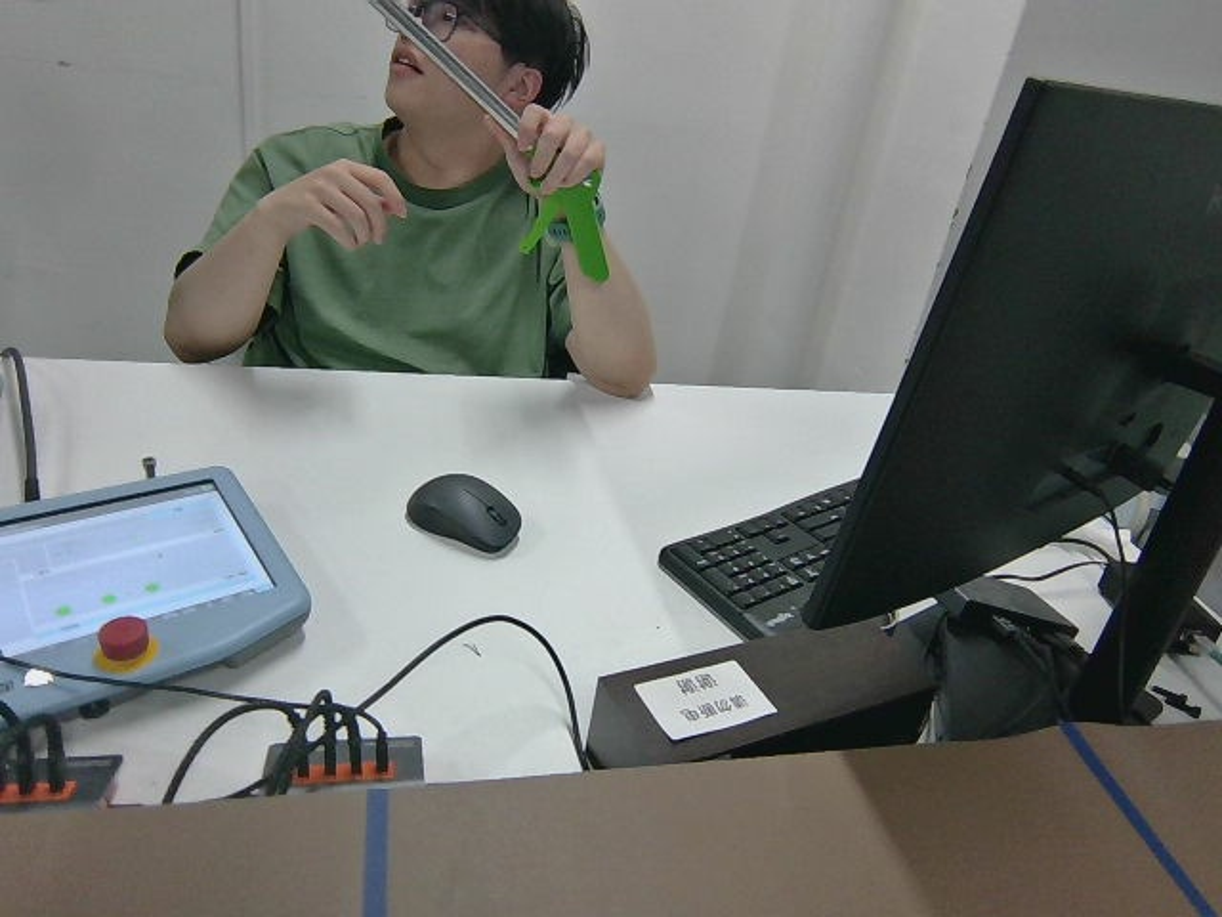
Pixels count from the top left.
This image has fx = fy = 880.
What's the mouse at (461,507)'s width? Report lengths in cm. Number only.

6.1

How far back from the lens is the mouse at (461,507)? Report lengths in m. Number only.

0.778

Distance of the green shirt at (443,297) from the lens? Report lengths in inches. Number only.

43.1

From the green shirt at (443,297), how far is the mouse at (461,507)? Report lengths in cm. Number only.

40.6

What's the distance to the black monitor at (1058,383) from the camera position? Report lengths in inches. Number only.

20.4

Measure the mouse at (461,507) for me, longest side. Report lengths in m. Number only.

0.098

